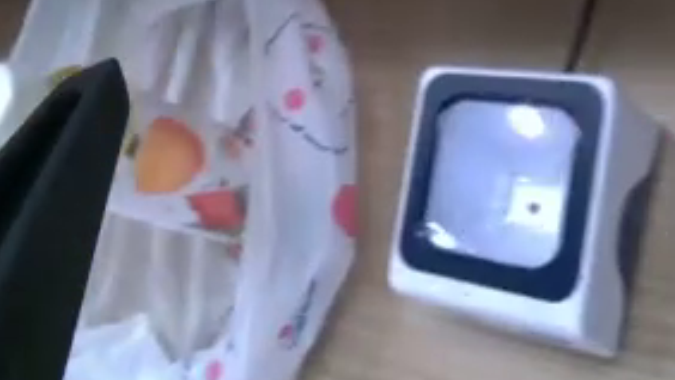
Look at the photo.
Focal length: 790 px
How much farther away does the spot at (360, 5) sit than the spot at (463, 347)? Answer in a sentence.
The spot at (360, 5) is farther by 10.4 cm.
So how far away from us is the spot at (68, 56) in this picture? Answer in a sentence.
The spot at (68, 56) sits about 50.8 cm away.
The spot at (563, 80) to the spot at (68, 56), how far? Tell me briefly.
approx 32.3 cm
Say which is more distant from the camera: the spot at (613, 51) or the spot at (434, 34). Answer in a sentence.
My answer is the spot at (434, 34).
